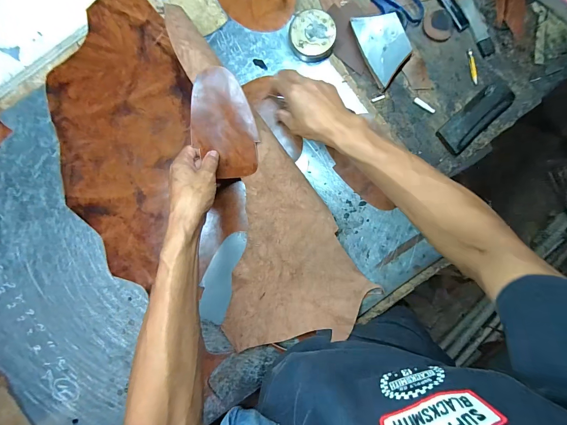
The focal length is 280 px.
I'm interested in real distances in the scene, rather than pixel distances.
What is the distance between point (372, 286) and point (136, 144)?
45.9 centimetres

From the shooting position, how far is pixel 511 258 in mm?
260

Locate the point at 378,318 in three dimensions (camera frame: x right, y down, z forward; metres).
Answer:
(0.160, 0.174, 0.466)

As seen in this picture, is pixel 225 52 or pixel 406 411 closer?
pixel 406 411

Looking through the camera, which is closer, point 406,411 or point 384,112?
point 406,411

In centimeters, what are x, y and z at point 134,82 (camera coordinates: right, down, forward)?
(-24.6, -21.8, 48.0)

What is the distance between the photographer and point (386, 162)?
0.343 meters

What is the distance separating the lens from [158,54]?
0.476m

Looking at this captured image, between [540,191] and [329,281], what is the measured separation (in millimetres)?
1448

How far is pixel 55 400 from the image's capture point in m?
0.503

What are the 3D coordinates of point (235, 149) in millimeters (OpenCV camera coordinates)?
(-71, -95, 427)

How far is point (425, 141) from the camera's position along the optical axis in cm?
48.3

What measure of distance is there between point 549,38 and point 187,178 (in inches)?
27.35

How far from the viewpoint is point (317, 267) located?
18.37 inches

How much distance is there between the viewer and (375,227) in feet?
1.528

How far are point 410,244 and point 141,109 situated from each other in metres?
0.502

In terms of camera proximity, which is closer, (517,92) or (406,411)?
(406,411)

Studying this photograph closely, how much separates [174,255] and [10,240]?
0.370m

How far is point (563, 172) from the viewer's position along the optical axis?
1175 millimetres

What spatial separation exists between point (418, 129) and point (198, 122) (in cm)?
37.0

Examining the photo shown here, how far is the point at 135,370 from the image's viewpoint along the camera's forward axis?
1.000ft
